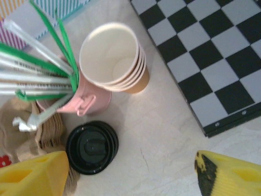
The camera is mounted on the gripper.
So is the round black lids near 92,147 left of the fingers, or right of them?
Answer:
left
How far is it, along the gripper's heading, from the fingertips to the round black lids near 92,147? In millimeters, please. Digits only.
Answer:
167
